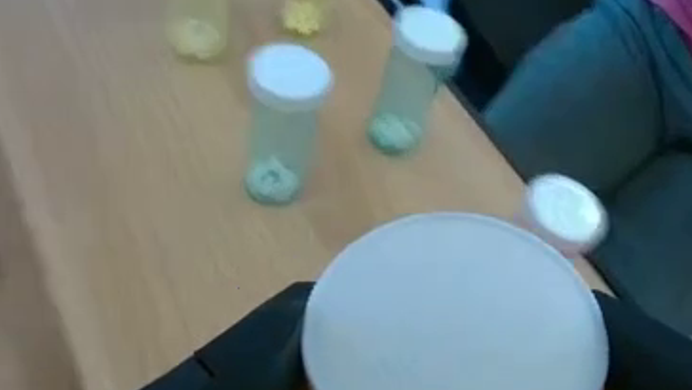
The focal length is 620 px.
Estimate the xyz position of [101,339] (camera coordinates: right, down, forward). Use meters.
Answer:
(-0.079, 0.047, 0.205)

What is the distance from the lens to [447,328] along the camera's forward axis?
3.56 inches

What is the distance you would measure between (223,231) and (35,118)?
89 mm

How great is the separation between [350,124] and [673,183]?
544 mm

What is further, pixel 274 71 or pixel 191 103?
pixel 191 103

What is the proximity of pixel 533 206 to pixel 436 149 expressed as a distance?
0.319 ft

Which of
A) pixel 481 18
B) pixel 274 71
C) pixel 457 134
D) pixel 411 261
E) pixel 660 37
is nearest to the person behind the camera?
pixel 411 261

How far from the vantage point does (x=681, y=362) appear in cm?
7.1

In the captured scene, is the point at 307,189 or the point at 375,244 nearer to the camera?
the point at 375,244

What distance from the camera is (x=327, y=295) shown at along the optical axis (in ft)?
0.313

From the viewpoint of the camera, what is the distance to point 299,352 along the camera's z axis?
0.083 metres

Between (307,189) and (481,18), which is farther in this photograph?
(481,18)

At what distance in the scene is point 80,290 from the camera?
21.4 centimetres

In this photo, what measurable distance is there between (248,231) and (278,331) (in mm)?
158

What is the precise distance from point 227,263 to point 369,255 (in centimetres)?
13.9

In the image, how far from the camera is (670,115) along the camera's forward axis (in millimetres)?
659

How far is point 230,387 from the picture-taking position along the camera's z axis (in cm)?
6.9

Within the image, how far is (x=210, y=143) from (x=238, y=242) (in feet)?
0.164

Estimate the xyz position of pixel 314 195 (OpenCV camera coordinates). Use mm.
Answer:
(-12, 0, 256)

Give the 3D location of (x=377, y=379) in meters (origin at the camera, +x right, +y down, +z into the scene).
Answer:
(0.005, 0.026, 0.086)

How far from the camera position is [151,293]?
21.8 centimetres

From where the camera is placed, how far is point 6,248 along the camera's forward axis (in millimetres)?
266

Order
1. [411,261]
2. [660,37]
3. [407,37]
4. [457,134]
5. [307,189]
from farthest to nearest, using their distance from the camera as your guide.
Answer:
[660,37] > [457,134] > [307,189] > [407,37] > [411,261]
